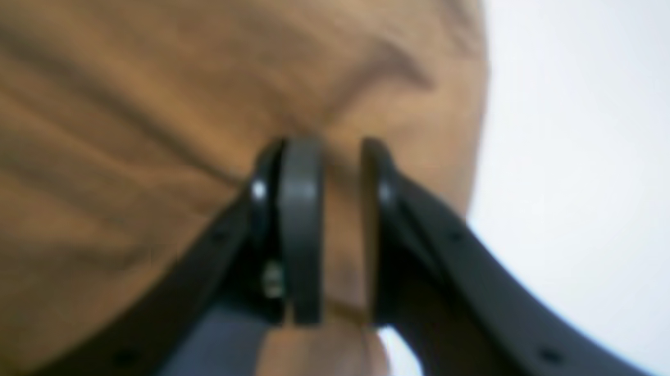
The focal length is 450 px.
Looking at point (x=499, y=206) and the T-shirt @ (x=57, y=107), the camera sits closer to the T-shirt @ (x=57, y=107).
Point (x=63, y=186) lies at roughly 15.1 cm from the camera.
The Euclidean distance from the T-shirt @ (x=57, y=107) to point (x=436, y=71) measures 13.5 cm.
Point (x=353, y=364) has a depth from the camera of 18.4 cm.
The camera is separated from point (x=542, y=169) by 19.8 cm.
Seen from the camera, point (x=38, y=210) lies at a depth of 14.9 cm.
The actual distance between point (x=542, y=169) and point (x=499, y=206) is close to 2.6 cm.
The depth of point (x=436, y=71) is 17.7 cm.
